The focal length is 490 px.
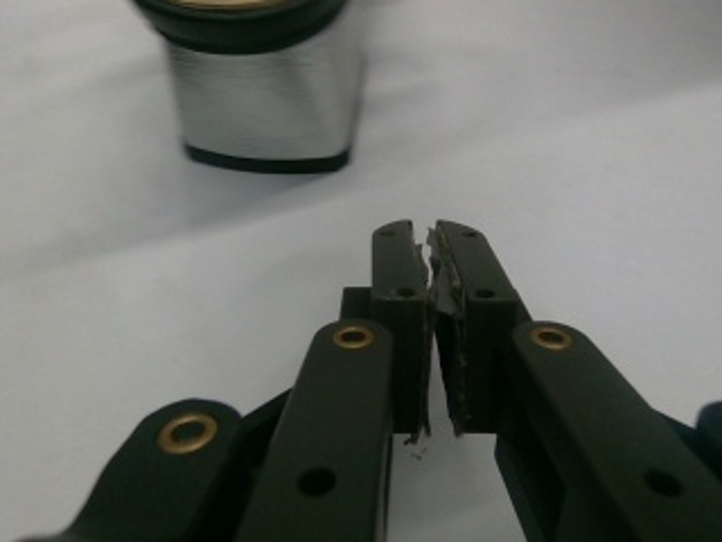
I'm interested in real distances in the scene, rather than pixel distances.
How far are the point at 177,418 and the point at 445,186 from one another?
0.341 ft

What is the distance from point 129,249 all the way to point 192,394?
0.152ft

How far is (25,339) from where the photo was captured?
0.13m

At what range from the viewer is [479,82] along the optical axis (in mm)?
164

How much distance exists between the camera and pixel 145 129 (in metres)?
0.16

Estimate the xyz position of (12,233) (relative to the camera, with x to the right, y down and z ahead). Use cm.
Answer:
(-9.6, -1.0, 14.2)

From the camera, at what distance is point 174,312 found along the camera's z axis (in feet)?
0.42

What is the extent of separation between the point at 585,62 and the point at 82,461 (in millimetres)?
190

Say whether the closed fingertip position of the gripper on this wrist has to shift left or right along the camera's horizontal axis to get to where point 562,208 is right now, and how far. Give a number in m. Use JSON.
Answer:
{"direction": "right", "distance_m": 0.041}

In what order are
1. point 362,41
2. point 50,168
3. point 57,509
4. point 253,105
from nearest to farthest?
point 57,509
point 253,105
point 50,168
point 362,41

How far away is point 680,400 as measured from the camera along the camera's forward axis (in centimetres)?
11.1

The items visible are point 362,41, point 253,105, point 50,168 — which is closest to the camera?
point 253,105

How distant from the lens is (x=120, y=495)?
0.170ft

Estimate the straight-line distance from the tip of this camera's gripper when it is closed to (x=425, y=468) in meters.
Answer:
0.04

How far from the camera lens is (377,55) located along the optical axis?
6.74 inches

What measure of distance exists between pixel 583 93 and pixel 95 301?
0.16 meters

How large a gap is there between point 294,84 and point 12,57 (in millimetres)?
118

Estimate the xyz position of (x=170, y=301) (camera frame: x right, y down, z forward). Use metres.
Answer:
(-0.049, 0.008, 0.130)

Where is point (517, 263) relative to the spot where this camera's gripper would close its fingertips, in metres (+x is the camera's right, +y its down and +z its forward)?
(0.025, -0.004, 0.020)

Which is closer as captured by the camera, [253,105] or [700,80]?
[253,105]

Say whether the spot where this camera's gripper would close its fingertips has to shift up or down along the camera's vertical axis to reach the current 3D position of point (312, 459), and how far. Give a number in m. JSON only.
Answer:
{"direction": "down", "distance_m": 0.018}

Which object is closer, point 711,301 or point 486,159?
point 711,301

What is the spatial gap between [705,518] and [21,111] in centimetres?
19.9

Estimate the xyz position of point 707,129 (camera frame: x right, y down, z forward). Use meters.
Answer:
(0.113, -0.046, 0.151)

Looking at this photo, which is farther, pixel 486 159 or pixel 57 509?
pixel 486 159

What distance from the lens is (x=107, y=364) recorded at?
122mm

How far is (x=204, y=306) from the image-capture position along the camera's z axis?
0.13 m
